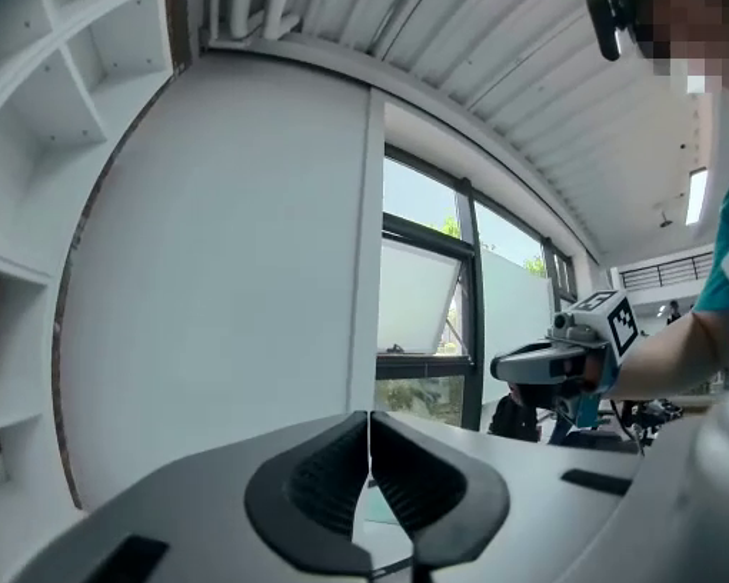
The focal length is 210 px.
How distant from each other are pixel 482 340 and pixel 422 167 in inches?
55.06

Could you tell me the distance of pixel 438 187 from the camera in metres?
1.667

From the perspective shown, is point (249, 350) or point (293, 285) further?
point (293, 285)

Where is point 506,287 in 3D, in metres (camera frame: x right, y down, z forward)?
(1.294, -0.052, 1.752)

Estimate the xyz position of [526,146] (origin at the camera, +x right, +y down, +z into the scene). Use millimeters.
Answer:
(1449, -1356, 1494)

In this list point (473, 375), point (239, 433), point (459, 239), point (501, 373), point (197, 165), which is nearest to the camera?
point (501, 373)

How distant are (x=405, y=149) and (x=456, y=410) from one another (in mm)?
1969

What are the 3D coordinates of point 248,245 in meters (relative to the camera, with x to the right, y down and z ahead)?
(-0.393, -0.162, 0.679)

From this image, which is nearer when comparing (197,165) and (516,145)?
(197,165)

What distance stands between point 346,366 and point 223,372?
1.324 ft

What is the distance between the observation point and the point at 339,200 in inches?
33.56

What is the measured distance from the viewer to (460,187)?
1699 millimetres

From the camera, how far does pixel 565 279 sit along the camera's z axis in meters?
2.546

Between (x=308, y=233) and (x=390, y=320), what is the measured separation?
0.730 m

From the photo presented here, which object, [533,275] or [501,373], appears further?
[533,275]

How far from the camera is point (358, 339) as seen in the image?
744mm

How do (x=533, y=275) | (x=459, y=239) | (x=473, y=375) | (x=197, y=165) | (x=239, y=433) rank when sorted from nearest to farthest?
(x=239, y=433), (x=197, y=165), (x=473, y=375), (x=459, y=239), (x=533, y=275)

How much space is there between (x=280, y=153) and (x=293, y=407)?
974 mm

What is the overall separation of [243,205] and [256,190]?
0.251 ft

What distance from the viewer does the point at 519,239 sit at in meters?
2.066

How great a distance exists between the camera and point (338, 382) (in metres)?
0.698

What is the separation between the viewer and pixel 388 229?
1.249 m

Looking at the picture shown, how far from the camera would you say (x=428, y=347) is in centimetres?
134.8
